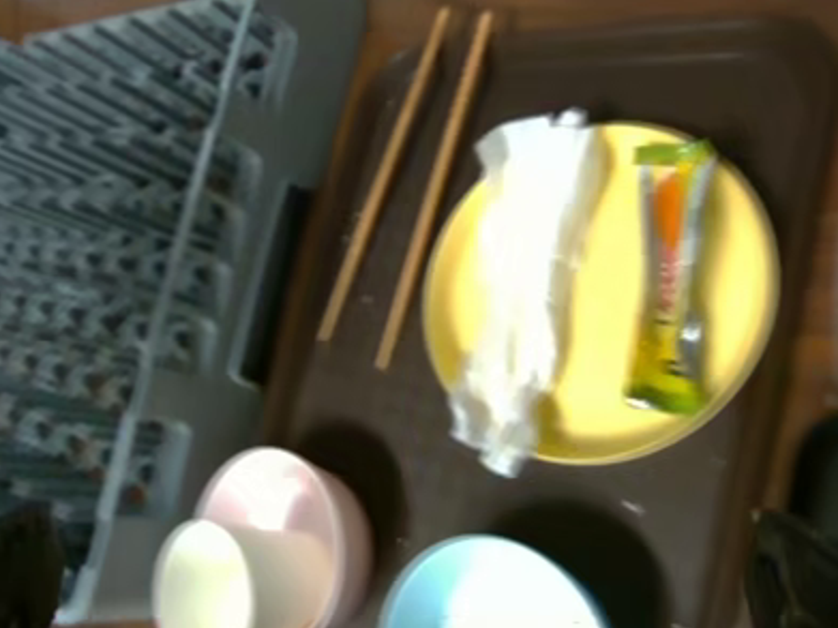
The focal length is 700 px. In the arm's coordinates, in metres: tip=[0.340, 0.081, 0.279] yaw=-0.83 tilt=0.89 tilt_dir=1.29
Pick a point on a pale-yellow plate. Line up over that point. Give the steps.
Pale-yellow plate: at (599, 431)
Spot straight below the gripper: (726, 540)
Gap right in the picture ≈ -0.055 m
Gap up in the picture ≈ 0.054 m
Picture right, in the arm's axes = (cos(yaw), sin(yaw)) = (cos(-0.83), sin(-0.83)) = (0.675, -0.738)
Picture up, in the arm's axes = (-sin(yaw), cos(yaw)) = (0.738, 0.675)
Move = gap right × picture right + gap up × picture up = -0.055 × (0.675, -0.738) + 0.054 × (0.738, 0.675) = (0.003, 0.077) m
Target = tip + move = (0.340, 0.081) + (0.003, 0.077) = (0.343, 0.158) m
Distance to move = √(0.003² + 0.077²) = 0.077 m
Lined up before moving (within 0.02 m)? 0.077 ≥ 0.02, so no
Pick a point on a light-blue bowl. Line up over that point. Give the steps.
Light-blue bowl: at (479, 558)
Spot straight below the gripper: (726, 540)
Gap right in the picture ≈ -0.115 m
Gap up in the picture ≈ -0.010 m
Picture right, in the arm's axes = (cos(yaw), sin(yaw)) = (cos(-0.83), sin(-0.83)) = (0.675, -0.738)
Picture up, in the arm's axes = (-sin(yaw), cos(yaw)) = (0.738, 0.675)
Move = gap right × picture right + gap up × picture up = -0.115 × (0.675, -0.738) + (-0.010) × (0.738, 0.675) = (-0.085, 0.078) m
Target = tip + move = (0.340, 0.081) + (-0.085, 0.078) = (0.255, 0.159) m
Distance to move = √((-0.085)² + 0.078²) = 0.115 m
Lined up before moving (within 0.02 m)? 0.115 ≥ 0.02, so no
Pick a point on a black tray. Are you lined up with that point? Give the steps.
Black tray: at (731, 80)
Spot straight below the gripper: (726, 540)
Gap right in the picture ≈ 0.033 m
Gap up in the picture ≈ 0.236 m
Picture right, in the arm's axes = (cos(yaw), sin(yaw)) = (cos(-0.83), sin(-0.83)) = (0.675, -0.738)
Picture up, in the arm's axes = (-sin(yaw), cos(yaw)) = (0.738, 0.675)
Move = gap right × picture right + gap up × picture up = 0.033 × (0.675, -0.738) + 0.236 × (0.738, 0.675) = (0.196, 0.135) m
Target = tip + move = (0.340, 0.081) + (0.196, 0.135) = (0.536, 0.216) m
Distance to move = √(0.196² + 0.135²) = 0.238 m
Lined up (within 0.02 m)? 0.238 ≥ 0.02, so no
